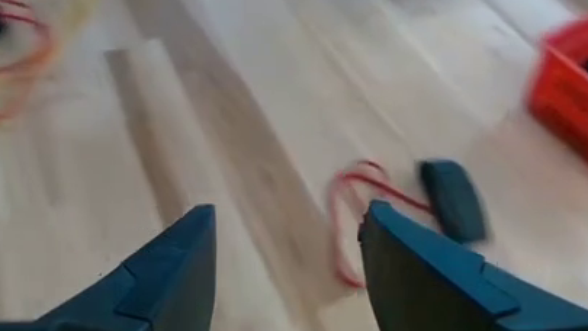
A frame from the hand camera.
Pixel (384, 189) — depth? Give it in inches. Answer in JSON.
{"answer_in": 11.6}
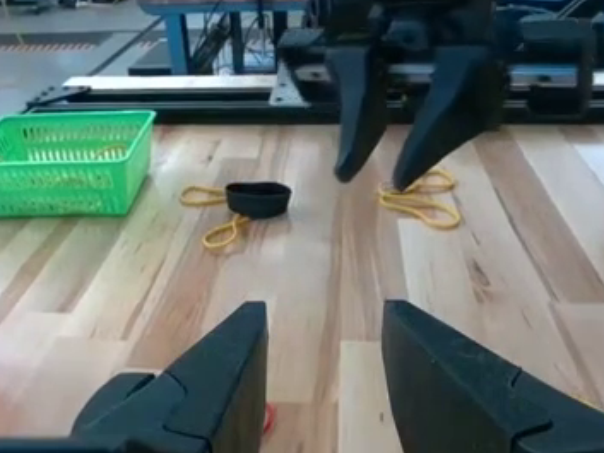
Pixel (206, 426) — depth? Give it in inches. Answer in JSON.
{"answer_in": 2.3}
